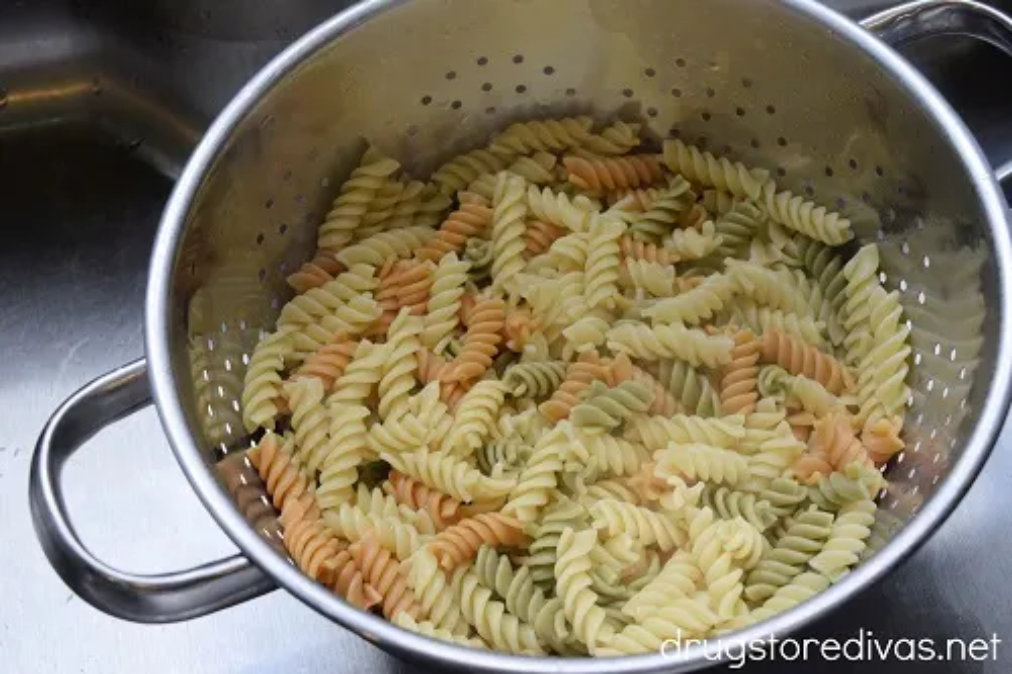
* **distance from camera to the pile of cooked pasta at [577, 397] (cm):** 67.1
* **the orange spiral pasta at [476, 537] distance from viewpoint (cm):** 64.0
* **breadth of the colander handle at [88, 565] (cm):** 7.2
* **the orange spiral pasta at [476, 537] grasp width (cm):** 1.1
